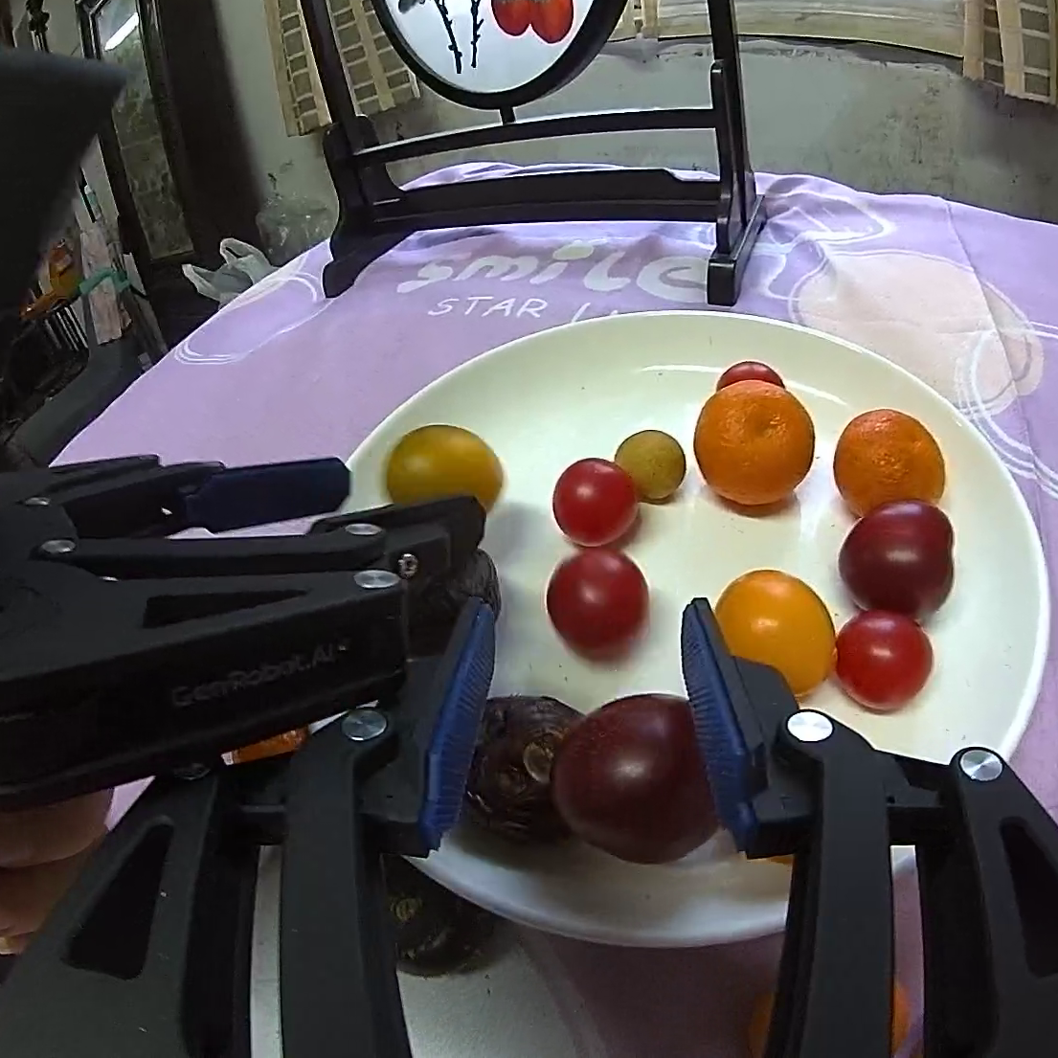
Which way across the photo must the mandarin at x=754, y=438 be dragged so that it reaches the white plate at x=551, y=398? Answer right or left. Left.
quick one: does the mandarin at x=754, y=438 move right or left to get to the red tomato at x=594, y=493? Left.
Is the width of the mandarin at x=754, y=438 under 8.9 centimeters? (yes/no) Yes.
